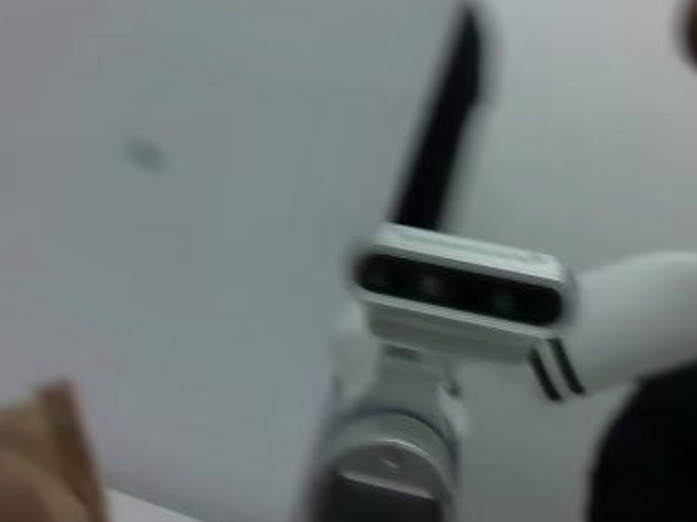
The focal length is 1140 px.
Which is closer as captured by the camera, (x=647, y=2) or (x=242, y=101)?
(x=242, y=101)

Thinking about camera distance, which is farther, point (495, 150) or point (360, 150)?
point (495, 150)

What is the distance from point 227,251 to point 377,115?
0.512 ft

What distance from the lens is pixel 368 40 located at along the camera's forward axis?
854 mm

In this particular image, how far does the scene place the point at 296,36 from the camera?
2.809 feet

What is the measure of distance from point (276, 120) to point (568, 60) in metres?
0.776

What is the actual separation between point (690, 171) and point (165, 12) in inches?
34.76

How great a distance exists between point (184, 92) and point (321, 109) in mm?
107

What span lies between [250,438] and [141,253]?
0.549 ft

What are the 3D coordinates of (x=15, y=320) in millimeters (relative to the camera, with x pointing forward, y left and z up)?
(891, 264, -48)

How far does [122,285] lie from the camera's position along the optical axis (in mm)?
887

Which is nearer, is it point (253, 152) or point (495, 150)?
point (253, 152)

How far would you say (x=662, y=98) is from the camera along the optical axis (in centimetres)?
152.6

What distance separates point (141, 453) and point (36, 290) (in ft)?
0.502

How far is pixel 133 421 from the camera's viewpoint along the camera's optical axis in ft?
2.928

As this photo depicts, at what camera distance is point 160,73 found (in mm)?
866

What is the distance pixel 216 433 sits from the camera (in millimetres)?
889

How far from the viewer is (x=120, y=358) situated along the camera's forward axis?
2.924 ft

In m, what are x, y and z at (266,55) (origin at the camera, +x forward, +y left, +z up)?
(0.860, 0.061, 0.157)

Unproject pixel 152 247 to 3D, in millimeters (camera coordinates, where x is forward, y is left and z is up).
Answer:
(884, 153, 10)

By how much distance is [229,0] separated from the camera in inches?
33.66
